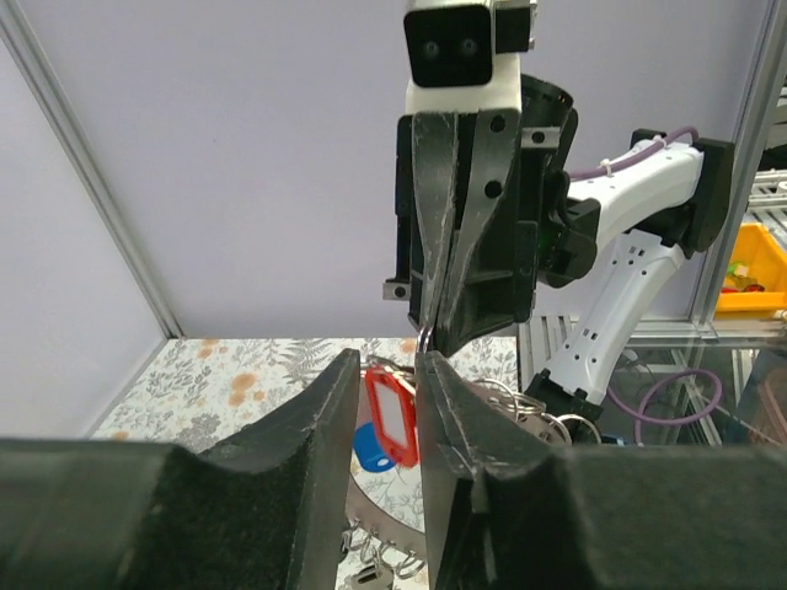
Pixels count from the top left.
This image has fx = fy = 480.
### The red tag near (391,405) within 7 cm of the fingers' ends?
yes

